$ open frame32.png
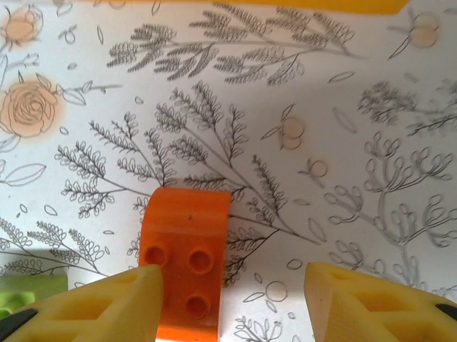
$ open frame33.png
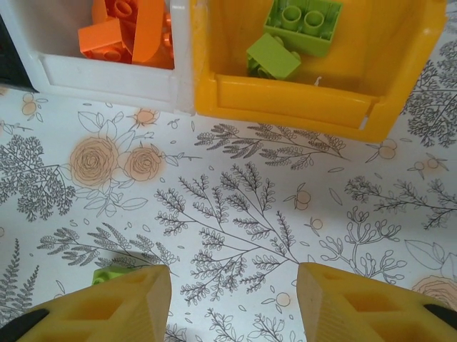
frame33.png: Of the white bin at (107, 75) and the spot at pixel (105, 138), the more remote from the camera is the spot at pixel (105, 138).
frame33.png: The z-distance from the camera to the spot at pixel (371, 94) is 173mm.
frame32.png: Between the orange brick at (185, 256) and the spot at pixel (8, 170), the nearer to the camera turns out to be the orange brick at (185, 256).
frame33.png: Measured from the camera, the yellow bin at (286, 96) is 163mm away.
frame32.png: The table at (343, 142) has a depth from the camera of 117mm.
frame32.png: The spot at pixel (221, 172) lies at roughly 120mm from the camera.
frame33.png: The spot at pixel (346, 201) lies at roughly 190mm from the camera.
